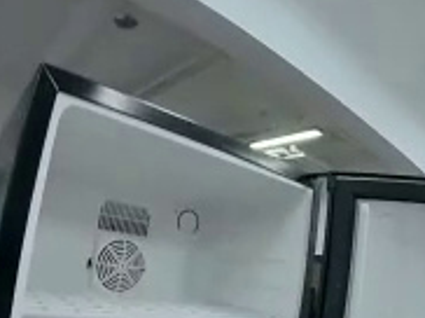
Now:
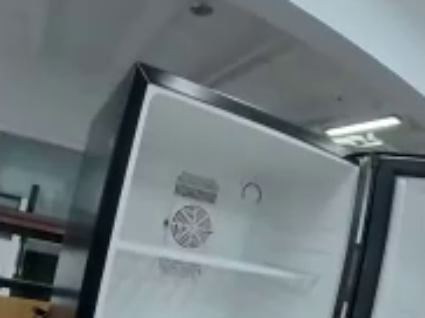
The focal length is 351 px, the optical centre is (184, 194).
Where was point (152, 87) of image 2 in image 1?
[65, 98]
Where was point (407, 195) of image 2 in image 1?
[370, 219]
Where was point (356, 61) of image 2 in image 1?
[284, 75]
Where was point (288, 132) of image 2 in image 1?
[226, 149]
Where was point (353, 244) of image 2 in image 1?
[311, 276]
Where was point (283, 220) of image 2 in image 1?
[226, 251]
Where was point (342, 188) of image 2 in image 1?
[294, 213]
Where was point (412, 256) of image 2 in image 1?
[379, 288]
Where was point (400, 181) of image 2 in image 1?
[361, 204]
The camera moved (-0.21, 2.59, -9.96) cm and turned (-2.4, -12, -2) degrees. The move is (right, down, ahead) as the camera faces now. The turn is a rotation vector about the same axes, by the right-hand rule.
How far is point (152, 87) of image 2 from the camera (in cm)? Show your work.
Same point in image 1: (65, 98)
Lens distortion: too large to triangulate
Depth ≈ 40.8 cm
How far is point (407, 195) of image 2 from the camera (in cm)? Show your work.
Same point in image 1: (370, 219)
Lens distortion: too large to triangulate
Depth ≈ 47.8 cm
